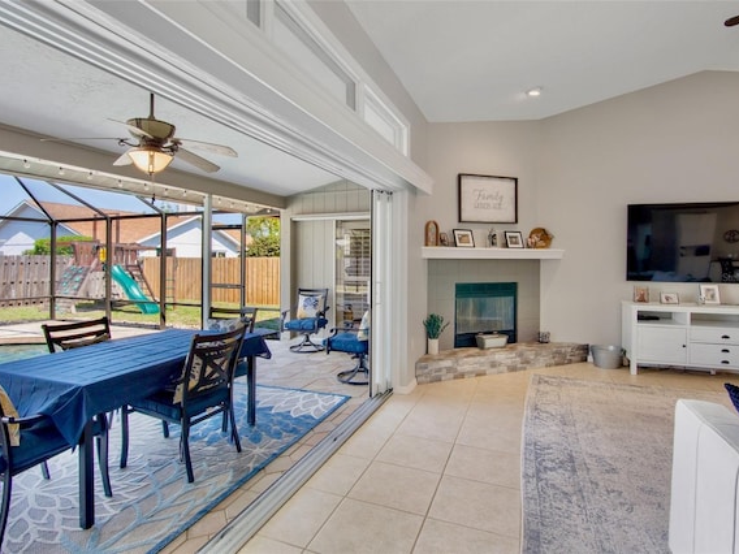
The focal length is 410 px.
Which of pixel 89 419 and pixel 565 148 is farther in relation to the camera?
pixel 565 148

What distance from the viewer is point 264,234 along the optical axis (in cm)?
748

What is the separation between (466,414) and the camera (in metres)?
3.70

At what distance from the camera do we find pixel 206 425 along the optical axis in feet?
11.1

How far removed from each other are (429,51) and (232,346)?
288 cm

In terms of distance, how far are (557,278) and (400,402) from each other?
302 centimetres

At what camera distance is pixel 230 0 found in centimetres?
157

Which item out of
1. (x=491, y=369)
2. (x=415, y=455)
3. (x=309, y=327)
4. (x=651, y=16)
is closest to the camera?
(x=415, y=455)

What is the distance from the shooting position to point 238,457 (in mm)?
2846

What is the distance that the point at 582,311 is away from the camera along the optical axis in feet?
18.1

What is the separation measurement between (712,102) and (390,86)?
4114mm

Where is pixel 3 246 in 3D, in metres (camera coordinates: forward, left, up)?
(5.84, 5.42, 0.45)

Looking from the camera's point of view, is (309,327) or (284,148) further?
(309,327)

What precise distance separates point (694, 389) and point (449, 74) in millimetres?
4144

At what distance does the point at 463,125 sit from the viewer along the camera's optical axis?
17.0 ft

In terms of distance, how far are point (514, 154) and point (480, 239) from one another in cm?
124

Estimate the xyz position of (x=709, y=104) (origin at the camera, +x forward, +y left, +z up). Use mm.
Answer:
(5019, -4015, 2038)

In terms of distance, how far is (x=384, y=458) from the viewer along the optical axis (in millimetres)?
2862

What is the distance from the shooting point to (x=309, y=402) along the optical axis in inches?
156

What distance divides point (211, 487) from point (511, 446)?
82.8 inches

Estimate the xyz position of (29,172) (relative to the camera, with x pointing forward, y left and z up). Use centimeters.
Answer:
(447, 385, 118)

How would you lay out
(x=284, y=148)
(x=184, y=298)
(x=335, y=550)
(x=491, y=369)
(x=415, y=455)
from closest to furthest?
(x=335, y=550)
(x=284, y=148)
(x=415, y=455)
(x=491, y=369)
(x=184, y=298)

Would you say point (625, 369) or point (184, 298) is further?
point (184, 298)
